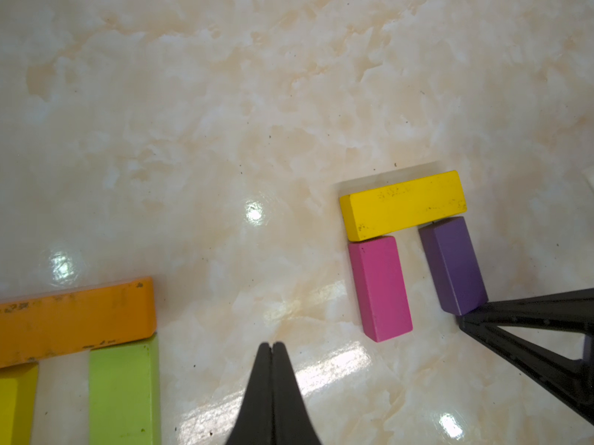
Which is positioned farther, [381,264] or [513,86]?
[513,86]

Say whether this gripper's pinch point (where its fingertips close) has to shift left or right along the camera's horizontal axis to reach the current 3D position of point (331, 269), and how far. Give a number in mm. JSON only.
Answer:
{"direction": "right", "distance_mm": 32}

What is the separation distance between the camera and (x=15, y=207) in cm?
12.0

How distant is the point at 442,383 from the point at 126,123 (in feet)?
0.890

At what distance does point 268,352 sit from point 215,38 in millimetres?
179

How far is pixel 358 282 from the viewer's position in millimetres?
173

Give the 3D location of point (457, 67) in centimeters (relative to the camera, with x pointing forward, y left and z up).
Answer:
(22.2, -13.4, 12.2)

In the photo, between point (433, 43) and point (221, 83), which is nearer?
point (221, 83)

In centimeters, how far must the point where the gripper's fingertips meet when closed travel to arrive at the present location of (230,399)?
7.9

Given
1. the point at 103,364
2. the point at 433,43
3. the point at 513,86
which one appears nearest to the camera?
the point at 103,364

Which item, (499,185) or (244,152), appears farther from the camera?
(499,185)

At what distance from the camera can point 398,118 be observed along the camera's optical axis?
0.200 metres

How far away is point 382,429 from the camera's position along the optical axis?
0.582 feet

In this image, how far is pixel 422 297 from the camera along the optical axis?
19.4cm

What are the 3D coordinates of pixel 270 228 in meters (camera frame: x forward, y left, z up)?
(0.163, 0.018, -0.003)

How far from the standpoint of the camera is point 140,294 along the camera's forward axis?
125 millimetres

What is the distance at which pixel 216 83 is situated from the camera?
6.21 inches

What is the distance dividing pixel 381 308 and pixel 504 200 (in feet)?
0.492

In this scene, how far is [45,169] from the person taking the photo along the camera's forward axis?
12.5cm

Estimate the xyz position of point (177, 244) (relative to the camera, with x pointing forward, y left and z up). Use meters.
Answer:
(0.144, 0.072, -0.012)

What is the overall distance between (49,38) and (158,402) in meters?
0.205

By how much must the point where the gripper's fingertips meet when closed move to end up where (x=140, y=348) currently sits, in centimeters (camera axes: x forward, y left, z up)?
(2.7, 7.1, -1.2)

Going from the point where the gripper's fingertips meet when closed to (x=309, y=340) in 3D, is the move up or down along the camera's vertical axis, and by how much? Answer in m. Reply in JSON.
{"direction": "down", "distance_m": 0.024}

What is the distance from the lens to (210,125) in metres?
0.155

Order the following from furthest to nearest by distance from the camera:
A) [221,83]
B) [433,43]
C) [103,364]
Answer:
[433,43] > [221,83] > [103,364]

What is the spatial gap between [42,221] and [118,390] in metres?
0.094

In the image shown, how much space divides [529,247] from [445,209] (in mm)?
105
